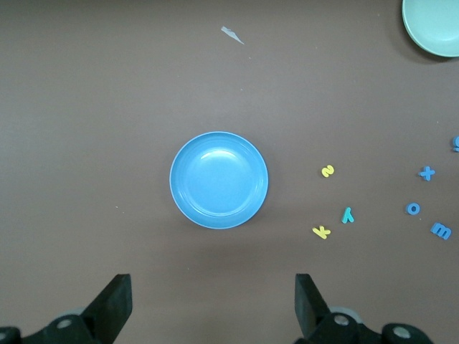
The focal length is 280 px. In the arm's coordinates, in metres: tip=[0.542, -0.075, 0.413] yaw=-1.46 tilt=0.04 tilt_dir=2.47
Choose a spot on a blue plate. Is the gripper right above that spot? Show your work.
Blue plate: at (219, 180)
Where the gripper would land: (232, 182)
Error right in the image: about -0.027 m
Error up in the image: about 0.004 m
Image right, in the arm's axes = (cos(yaw), sin(yaw)) = (cos(-1.46), sin(-1.46)) = (0.111, -0.994)
Image up, in the arm's axes = (-sin(yaw), cos(yaw)) = (0.994, 0.111)
Move = error right * image right + error up * image up = -0.027 * (0.111, -0.994) + 0.004 * (0.994, 0.111) = (0.001, 0.027) m
New position = tip + move = (0.542, -0.075) + (0.001, 0.027) = (0.543, -0.048) m
Length of the move = sqrt(0.001^2 + 0.027^2) = 0.027 m
Lined up (within 0.02 m)? 0.027 >= 0.02, so no
